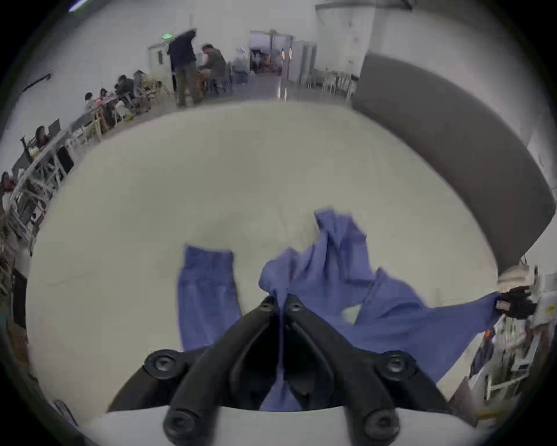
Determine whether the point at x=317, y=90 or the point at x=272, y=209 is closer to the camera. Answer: The point at x=272, y=209 is closer to the camera.
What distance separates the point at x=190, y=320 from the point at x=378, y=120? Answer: That's roughly 1.301 m.
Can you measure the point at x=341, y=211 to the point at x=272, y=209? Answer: My estimate is 0.151 m.
